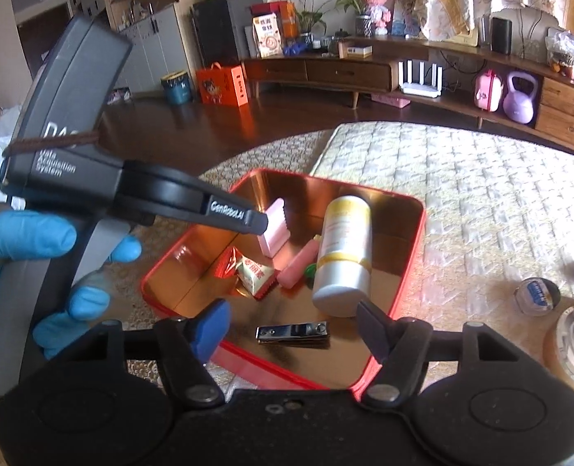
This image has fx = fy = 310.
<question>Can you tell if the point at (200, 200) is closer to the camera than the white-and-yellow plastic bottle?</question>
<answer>yes</answer>
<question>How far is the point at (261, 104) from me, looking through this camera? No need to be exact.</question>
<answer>The point at (261, 104) sits about 2093 mm away.</answer>
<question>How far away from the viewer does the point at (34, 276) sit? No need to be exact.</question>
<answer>Around 106 mm.</answer>
